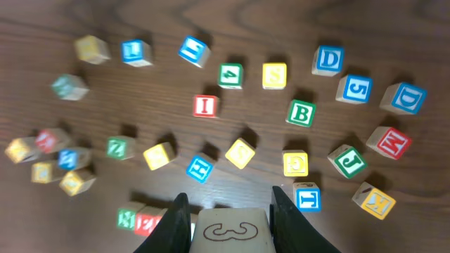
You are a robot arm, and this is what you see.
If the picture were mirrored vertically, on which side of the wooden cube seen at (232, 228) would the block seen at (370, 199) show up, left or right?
Right
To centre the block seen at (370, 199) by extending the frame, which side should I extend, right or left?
Right
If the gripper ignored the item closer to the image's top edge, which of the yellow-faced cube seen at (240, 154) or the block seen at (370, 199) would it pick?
The block
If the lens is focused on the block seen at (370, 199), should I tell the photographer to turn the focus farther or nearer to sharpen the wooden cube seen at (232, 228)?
Nearer
